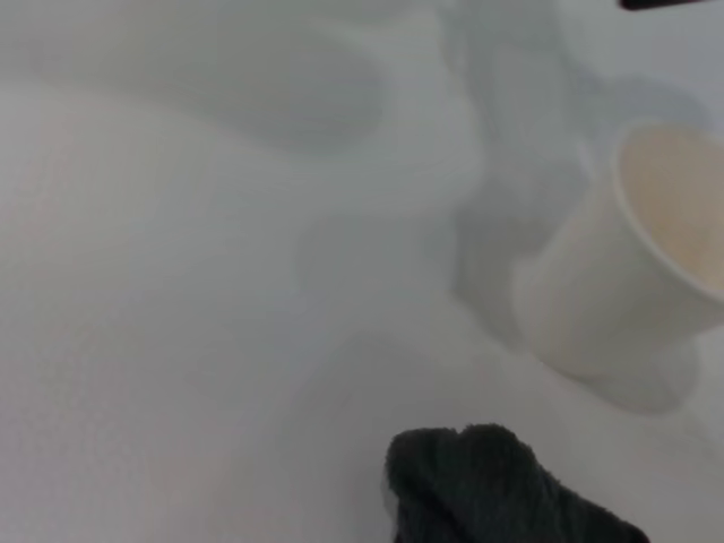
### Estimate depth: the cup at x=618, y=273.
about 0.219 m

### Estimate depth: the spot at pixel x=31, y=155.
about 0.246 m

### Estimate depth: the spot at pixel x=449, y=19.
about 0.365 m

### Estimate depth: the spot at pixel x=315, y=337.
about 0.248 m

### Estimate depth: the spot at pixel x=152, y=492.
about 0.205 m

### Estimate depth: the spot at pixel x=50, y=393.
about 0.209 m

